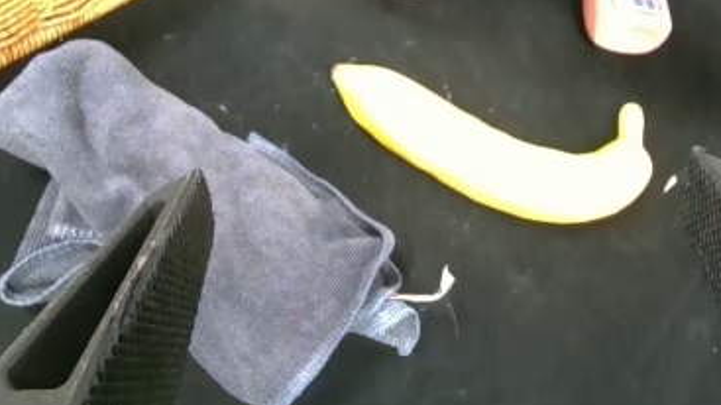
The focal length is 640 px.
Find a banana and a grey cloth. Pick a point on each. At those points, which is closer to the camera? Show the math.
Banana: at (549, 185), depth ~ 31.7 cm
Grey cloth: at (303, 278), depth ~ 23.9 cm
Depths: 23.9 < 31.7
Closer to the camera: grey cloth
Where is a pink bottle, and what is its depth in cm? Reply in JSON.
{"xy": [623, 2], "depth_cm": 38.9}
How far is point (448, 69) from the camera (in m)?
0.369
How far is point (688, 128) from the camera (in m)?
0.402
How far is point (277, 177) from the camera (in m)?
0.267
